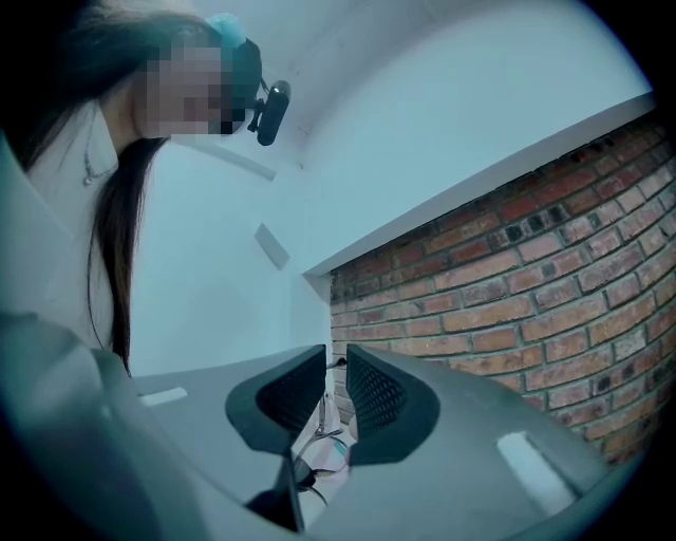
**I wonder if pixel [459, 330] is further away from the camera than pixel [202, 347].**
no

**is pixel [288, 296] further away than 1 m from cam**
no

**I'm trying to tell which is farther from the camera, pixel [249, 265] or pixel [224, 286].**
pixel [249, 265]

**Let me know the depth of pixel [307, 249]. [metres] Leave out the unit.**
0.724

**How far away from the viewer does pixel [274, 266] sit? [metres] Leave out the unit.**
0.761

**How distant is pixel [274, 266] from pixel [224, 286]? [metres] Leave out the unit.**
0.253

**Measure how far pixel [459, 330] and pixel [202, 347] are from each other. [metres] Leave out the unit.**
0.843

